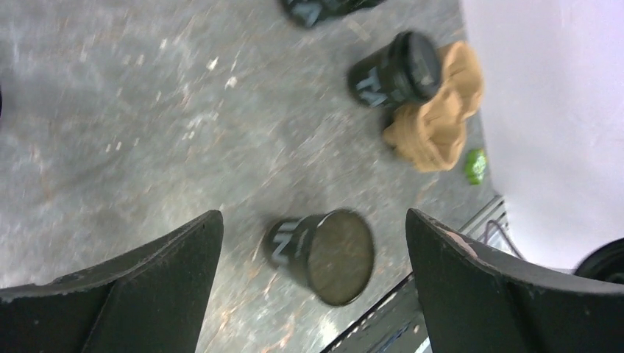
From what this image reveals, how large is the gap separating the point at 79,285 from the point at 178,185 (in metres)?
0.234

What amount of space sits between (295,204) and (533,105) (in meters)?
0.588

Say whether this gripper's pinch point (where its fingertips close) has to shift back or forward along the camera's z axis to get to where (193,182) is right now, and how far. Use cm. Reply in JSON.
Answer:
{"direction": "forward", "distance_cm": 14.9}

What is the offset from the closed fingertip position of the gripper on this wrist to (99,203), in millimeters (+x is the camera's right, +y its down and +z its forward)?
(-170, 2, 100)

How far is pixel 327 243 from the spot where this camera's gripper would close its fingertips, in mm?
137

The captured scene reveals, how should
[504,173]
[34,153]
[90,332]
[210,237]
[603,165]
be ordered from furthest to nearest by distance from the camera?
1. [504,173]
2. [603,165]
3. [34,153]
4. [210,237]
5. [90,332]

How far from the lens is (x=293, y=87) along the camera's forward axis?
1.240ft

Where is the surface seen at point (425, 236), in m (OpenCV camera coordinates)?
(0.041, 0.022, 0.120)

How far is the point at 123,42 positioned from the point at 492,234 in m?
0.772

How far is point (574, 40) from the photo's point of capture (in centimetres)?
58.7

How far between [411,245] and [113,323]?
0.109 m

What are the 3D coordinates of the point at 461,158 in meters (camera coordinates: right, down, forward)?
(0.296, -0.039, 0.650)

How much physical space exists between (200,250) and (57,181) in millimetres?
189

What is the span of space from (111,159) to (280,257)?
16.8cm

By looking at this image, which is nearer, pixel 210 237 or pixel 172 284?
pixel 172 284

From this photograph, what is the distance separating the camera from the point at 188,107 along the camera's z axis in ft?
0.977

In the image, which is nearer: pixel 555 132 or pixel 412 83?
pixel 412 83

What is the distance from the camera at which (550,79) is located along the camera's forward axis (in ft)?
2.061

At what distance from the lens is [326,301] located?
0.275m

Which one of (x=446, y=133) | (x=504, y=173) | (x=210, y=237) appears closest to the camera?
(x=210, y=237)

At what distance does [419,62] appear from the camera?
0.362 m

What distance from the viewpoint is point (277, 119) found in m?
0.361

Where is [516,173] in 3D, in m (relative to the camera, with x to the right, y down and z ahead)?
(0.458, -0.008, 0.724)

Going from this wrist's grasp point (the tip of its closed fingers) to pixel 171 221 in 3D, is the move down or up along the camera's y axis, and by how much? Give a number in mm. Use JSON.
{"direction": "down", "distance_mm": 21}

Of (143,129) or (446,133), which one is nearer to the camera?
(143,129)

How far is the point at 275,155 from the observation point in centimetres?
35.8

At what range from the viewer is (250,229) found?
33.4 cm
